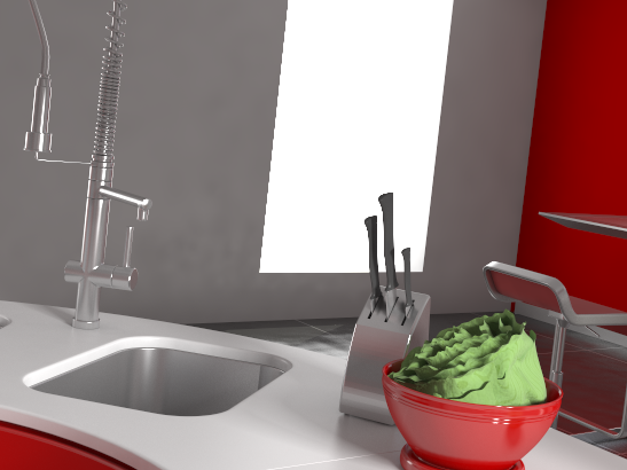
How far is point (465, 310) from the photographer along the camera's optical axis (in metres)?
7.29

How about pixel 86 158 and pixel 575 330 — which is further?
pixel 575 330

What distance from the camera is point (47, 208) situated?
5.49m

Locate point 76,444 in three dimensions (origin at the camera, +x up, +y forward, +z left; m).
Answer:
(-0.27, 1.36, 0.30)

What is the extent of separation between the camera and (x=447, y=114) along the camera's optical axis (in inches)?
272

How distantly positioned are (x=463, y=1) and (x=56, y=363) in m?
5.69

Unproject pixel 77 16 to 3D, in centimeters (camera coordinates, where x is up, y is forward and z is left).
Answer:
(115, 540, 124)

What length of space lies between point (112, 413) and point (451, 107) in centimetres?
575

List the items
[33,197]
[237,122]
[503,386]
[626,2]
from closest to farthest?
[503,386] → [33,197] → [237,122] → [626,2]

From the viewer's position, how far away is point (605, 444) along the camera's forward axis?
14.6 ft

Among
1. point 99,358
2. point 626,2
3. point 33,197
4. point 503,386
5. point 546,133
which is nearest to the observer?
point 503,386

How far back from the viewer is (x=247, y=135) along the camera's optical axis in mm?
6076

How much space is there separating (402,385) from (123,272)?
2.43ft

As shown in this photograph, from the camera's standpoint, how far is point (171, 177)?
230 inches

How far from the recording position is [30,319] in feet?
6.25

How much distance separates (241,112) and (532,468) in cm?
486

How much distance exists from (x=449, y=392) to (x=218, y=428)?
1.13 ft

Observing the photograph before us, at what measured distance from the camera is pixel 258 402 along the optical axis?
4.96 feet

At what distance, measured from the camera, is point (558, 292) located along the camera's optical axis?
3286mm

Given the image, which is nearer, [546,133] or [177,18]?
[177,18]

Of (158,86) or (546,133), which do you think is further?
(546,133)

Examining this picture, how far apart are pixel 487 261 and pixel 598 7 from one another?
6.48ft

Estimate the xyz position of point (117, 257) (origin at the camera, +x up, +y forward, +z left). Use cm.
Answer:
(-12, 575, 108)
